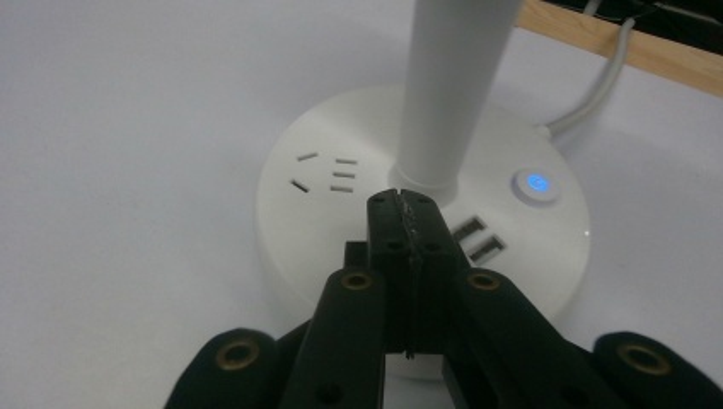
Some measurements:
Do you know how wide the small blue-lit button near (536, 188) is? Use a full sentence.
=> The small blue-lit button near (536, 188) is roughly 1.6 cm across.
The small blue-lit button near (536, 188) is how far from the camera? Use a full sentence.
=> The distance from the camera to the small blue-lit button near (536, 188) is 12.7 cm.
